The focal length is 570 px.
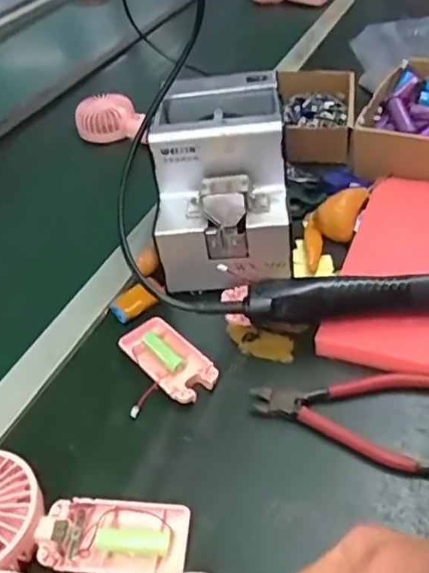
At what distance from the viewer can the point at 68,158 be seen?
2.683 ft

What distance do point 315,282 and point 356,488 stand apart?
0.161 meters

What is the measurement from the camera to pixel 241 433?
45.4 cm

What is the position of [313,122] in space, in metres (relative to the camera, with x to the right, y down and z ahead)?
(0.126, -0.209, 0.721)

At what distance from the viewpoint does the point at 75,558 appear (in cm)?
37.6

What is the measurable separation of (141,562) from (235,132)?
344 mm

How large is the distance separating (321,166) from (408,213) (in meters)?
0.133

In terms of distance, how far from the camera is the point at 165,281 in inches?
21.89

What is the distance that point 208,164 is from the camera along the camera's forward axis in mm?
527

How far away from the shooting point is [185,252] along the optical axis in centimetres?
53.2

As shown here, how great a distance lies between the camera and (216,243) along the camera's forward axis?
51.9 cm

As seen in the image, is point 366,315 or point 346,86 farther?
point 346,86

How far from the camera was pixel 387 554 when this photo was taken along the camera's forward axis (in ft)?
0.895

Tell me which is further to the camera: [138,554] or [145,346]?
[145,346]

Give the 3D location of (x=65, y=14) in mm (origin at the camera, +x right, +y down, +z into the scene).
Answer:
(-372, -675, 1398)

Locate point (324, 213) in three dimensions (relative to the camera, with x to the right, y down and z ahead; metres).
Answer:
(0.110, -0.073, 0.574)

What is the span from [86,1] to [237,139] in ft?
3.571

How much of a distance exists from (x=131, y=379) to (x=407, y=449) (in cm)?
22.7

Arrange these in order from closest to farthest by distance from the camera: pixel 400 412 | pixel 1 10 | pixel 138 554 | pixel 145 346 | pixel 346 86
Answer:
pixel 138 554 → pixel 400 412 → pixel 145 346 → pixel 346 86 → pixel 1 10

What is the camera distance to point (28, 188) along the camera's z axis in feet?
2.647

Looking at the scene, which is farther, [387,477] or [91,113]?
[91,113]

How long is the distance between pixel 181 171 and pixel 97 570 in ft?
1.085

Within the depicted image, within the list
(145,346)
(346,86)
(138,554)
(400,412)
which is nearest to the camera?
(138,554)
